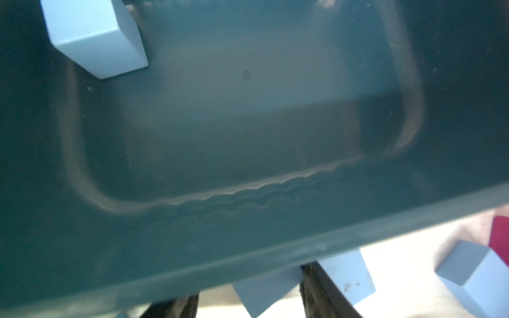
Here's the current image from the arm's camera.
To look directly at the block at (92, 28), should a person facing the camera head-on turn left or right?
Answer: Right
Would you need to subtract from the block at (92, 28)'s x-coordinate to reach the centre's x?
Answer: No
